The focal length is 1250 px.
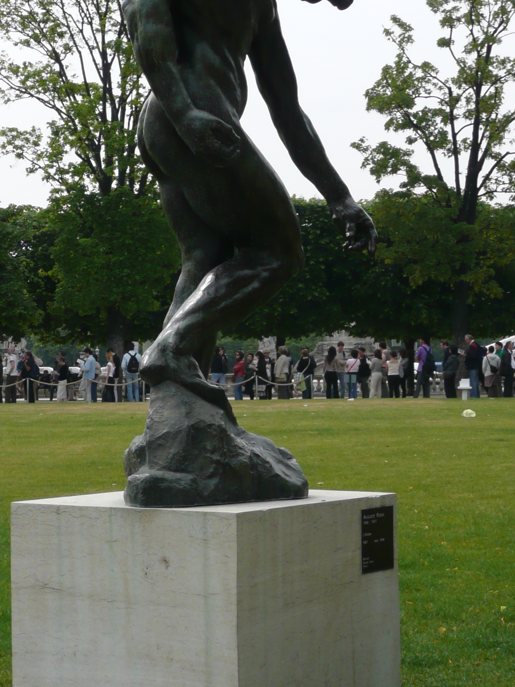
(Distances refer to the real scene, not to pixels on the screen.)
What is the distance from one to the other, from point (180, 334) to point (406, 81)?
125 ft

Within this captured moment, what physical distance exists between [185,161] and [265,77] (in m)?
0.68

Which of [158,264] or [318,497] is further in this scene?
[158,264]

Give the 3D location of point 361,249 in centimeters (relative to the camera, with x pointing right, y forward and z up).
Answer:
(46, 558, 42)

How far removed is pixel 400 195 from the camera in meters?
42.8

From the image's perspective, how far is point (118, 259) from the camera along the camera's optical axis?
42559 mm

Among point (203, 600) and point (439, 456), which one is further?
point (439, 456)

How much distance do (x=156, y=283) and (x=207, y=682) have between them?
39.2 metres

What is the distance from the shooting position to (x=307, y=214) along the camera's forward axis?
53.1 metres

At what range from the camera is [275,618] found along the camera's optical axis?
4.50m

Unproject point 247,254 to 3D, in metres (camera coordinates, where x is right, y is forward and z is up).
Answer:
(-0.04, 5.14, 0.37)

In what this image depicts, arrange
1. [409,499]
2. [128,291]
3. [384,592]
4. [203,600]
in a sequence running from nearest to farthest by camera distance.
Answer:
[203,600] → [384,592] → [409,499] → [128,291]

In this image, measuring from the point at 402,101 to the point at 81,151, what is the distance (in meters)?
11.1

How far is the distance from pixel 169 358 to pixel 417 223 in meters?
37.8

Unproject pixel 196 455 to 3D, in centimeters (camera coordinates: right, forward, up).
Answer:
(-23, 477, -42)

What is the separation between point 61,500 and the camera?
192 inches

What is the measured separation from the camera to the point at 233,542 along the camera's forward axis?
4294mm

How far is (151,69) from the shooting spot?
4722 mm

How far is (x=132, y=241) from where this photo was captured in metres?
42.5

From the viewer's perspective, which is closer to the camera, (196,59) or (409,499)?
(196,59)

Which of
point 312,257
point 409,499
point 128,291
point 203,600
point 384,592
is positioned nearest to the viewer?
point 203,600

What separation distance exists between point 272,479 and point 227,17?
1832mm

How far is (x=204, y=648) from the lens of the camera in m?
4.37
